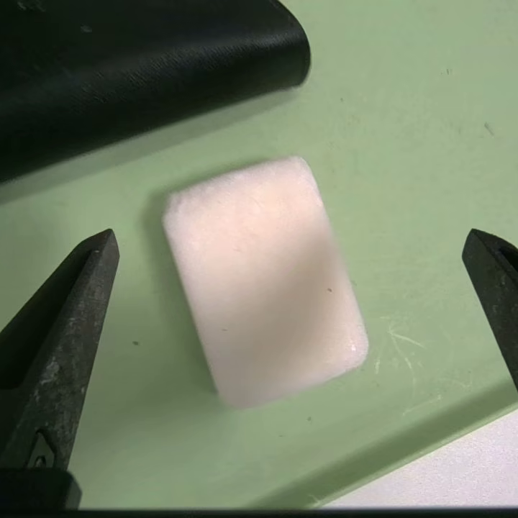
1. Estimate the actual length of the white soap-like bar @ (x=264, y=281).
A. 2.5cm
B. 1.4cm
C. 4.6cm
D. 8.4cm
D.
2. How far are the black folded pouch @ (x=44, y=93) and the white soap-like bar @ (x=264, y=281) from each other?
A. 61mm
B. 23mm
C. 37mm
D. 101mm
D.
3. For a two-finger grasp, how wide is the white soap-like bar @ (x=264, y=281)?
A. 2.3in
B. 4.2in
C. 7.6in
A.
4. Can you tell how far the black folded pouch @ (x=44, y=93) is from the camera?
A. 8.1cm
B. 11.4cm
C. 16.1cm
C.
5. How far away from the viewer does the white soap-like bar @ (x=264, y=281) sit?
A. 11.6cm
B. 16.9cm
B.
